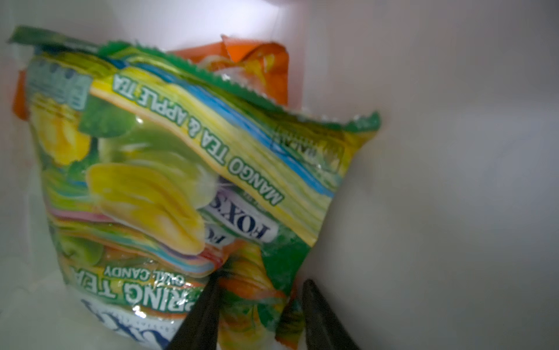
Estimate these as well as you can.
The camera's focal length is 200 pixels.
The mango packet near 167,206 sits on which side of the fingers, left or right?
left

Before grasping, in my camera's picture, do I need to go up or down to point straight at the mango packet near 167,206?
up

